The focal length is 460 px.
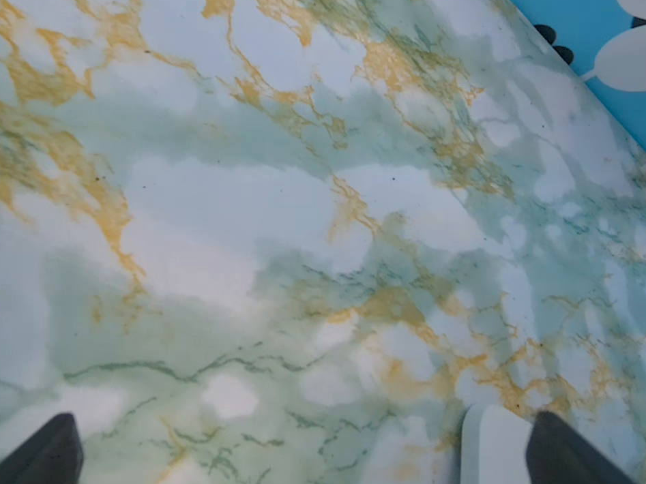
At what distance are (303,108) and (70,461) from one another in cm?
12.5

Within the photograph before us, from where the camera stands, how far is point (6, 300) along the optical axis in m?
0.110

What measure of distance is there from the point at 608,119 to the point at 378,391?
10.72 inches

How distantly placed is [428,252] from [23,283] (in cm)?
15.2

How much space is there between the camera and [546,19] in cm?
28.3

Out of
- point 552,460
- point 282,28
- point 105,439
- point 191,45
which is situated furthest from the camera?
point 282,28

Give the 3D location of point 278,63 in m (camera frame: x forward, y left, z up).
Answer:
(0.165, 0.017, 0.064)

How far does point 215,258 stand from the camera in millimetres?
144

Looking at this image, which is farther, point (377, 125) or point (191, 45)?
point (377, 125)

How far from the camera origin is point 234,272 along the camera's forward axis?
0.148 metres

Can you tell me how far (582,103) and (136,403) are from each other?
0.319 m

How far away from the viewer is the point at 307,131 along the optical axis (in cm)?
17.1

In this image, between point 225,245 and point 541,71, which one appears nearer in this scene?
point 225,245

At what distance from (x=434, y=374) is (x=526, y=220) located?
104 mm

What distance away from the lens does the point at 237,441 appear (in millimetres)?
144

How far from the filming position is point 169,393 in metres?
0.133

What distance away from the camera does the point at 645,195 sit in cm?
35.1

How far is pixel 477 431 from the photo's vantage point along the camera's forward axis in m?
0.201

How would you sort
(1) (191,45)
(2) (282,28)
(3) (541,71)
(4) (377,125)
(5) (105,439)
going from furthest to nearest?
(3) (541,71) > (4) (377,125) > (2) (282,28) > (1) (191,45) > (5) (105,439)

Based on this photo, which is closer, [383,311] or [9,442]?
[9,442]

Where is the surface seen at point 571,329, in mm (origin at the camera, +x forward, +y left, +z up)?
(266, -134, -42)

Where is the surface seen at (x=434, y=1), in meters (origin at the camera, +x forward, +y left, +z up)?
(0.229, -0.057, 0.118)

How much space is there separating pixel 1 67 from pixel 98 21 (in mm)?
30
